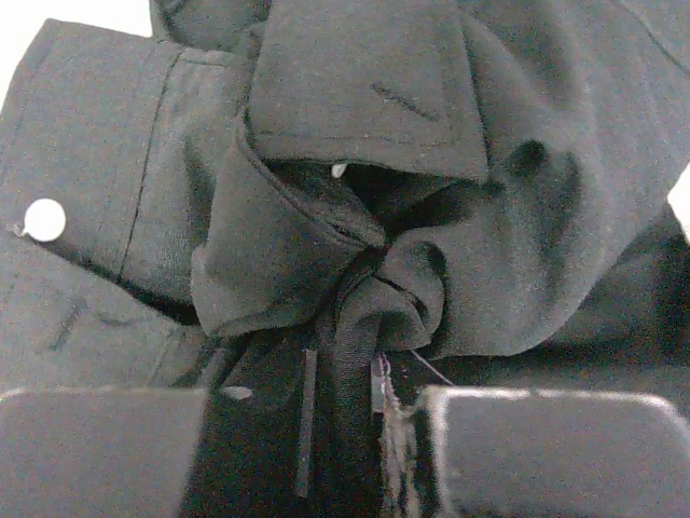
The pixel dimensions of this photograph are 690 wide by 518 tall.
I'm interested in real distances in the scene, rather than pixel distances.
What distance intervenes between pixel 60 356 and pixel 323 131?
4.00 inches

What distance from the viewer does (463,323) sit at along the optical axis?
11.2 cm

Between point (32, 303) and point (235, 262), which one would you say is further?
point (32, 303)

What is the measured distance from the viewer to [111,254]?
0.402 feet

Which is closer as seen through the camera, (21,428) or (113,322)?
(21,428)

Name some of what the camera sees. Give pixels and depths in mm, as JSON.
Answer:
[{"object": "black shirt", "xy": [356, 140], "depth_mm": 87}]

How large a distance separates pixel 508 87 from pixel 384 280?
0.181 ft

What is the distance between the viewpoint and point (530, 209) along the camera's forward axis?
10.8cm

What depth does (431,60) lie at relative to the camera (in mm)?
92

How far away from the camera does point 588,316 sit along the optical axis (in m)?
0.167

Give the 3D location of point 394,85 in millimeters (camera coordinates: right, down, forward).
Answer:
(10, -38, 90)

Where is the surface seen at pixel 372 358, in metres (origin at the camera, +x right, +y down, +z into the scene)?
(0.005, 0.022, 0.097)

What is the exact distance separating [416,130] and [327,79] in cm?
2.2

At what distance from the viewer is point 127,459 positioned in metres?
0.031

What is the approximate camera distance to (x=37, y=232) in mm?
123

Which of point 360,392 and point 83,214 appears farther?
point 83,214

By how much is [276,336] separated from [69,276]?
6.5cm

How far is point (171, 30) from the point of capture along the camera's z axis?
0.545ft
